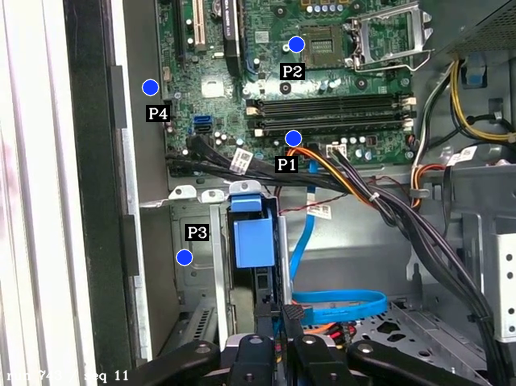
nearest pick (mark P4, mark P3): Mark P4
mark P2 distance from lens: 12.3 inches
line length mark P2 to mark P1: 3.7 inches
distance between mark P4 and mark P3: 6.6 inches
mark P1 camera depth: 12.2 inches
